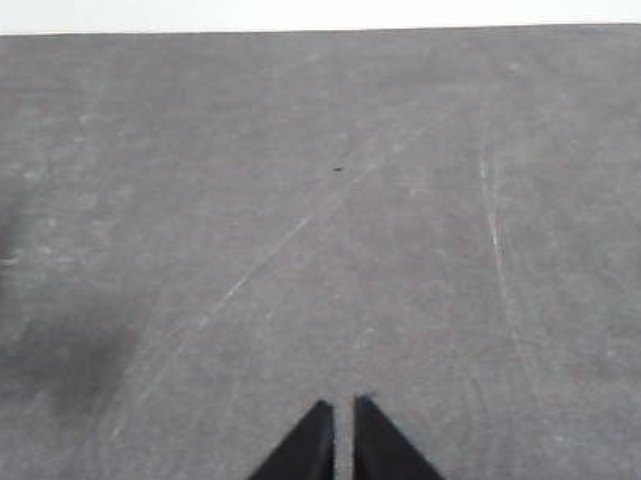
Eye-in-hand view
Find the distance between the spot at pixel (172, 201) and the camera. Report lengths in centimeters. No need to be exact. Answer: 42 centimeters
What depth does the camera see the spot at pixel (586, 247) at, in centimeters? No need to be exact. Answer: 38 centimeters
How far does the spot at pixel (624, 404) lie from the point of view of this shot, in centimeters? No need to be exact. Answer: 29 centimeters
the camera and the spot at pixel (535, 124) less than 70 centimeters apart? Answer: Yes
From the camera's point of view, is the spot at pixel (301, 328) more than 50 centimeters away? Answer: No
